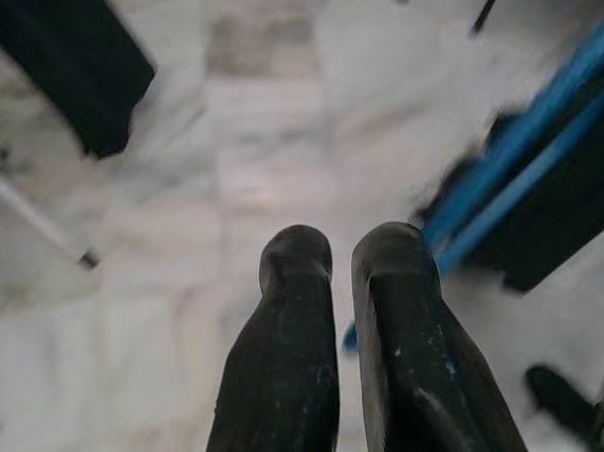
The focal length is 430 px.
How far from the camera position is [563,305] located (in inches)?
33.00

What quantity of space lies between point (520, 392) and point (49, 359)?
2.960 feet

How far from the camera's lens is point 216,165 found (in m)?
1.018

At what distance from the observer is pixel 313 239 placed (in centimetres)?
10.1

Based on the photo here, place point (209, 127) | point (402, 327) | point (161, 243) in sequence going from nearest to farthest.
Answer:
point (402, 327) < point (161, 243) < point (209, 127)

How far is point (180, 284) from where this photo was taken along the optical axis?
0.893 m

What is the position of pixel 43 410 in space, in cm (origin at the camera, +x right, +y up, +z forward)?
(-49.3, -35.3, 81.9)

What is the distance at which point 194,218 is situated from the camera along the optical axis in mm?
958

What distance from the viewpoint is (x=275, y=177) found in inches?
38.64

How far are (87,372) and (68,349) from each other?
67 millimetres

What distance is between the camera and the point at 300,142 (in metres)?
1.019

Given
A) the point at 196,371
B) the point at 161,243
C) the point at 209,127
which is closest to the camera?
the point at 196,371

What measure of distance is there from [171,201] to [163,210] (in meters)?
0.029

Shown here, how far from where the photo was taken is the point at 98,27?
85.5cm

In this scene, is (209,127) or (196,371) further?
(209,127)

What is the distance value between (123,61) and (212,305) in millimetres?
547

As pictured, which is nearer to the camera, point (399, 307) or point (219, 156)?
point (399, 307)

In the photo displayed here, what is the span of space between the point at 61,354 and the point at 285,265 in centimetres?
94.1

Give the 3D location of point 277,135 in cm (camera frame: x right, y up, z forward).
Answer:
(-5.9, 21.7, 103.8)

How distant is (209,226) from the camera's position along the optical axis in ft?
3.097

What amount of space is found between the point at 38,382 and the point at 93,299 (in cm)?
18.3

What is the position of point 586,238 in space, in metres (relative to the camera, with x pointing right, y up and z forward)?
(0.165, -0.007, 0.245)

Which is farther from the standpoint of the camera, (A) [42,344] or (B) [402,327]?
(A) [42,344]
